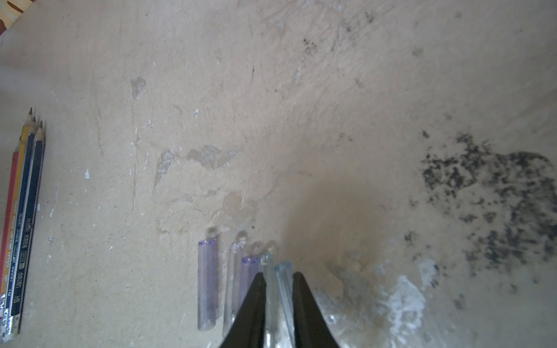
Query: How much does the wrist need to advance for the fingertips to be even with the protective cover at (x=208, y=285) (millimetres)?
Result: Something like 18 millimetres.
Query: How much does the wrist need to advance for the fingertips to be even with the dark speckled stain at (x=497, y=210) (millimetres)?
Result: Something like 8 millimetres.
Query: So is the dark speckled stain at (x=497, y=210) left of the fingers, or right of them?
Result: The dark speckled stain at (x=497, y=210)? right.
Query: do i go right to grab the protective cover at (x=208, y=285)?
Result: no
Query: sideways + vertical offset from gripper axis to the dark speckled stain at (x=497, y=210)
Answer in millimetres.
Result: It's 97 millimetres to the right and 36 millimetres up.
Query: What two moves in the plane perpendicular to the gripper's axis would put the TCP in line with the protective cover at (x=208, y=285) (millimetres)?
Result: The in-plane displacement from the gripper axis to the protective cover at (x=208, y=285) amounts to 45 millimetres to the left and 27 millimetres down.
